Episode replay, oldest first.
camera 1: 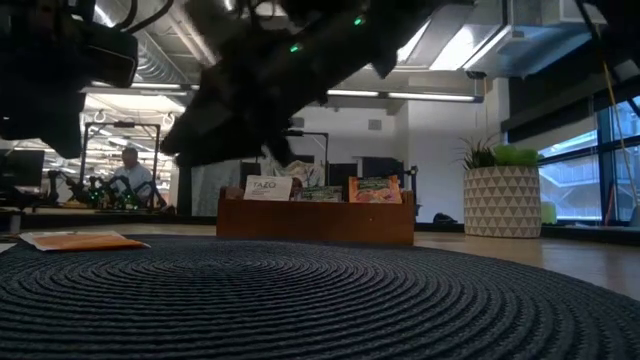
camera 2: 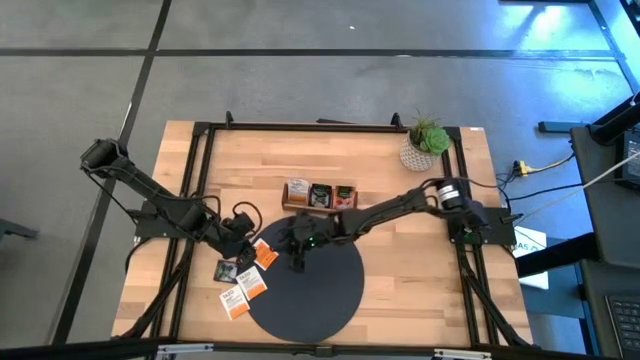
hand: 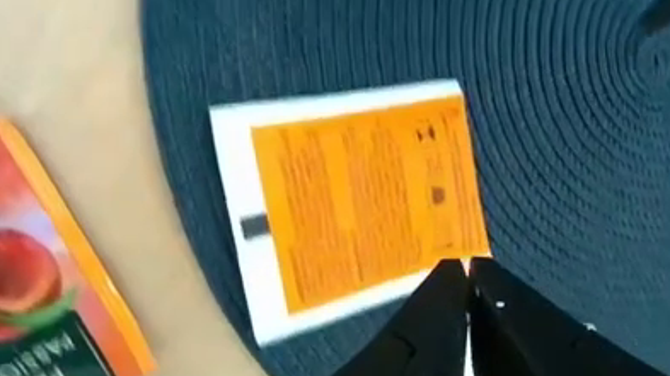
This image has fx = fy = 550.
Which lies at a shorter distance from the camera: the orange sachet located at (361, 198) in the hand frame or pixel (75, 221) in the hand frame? Pixel (75, 221) in the hand frame is closer to the camera.
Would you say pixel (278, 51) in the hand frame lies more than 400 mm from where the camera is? No
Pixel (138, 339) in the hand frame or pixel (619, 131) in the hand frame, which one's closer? Should be pixel (138, 339) in the hand frame.
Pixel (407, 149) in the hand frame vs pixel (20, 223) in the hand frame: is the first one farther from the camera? Yes
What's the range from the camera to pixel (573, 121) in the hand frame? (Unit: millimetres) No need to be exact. 209 mm.
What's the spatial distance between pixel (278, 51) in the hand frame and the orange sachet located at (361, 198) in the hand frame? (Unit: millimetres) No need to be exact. About 53 mm apart.
